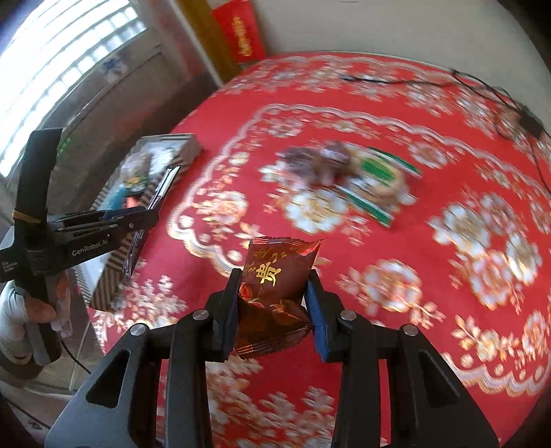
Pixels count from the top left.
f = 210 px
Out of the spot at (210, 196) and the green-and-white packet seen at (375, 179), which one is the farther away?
The spot at (210, 196).

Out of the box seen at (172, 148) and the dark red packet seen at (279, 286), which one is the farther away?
The box.

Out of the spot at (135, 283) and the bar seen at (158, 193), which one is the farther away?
The spot at (135, 283).

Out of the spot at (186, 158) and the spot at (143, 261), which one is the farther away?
The spot at (186, 158).

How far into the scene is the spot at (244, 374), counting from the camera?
6.0 inches.

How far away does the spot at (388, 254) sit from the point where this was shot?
6.5 inches.

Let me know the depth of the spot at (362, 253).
6.8 inches.

